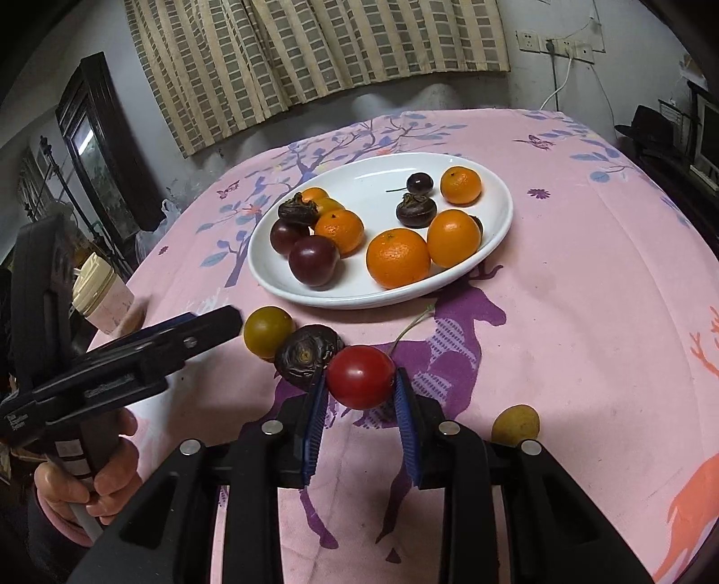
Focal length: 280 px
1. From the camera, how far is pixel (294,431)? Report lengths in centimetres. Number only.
7.6
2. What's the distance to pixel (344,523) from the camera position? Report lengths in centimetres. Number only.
11.5
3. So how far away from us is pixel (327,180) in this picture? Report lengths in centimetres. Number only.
33.5
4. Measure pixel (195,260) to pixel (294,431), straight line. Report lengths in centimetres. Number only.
38.0
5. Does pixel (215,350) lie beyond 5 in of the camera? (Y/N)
Y
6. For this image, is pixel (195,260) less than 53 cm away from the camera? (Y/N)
Y
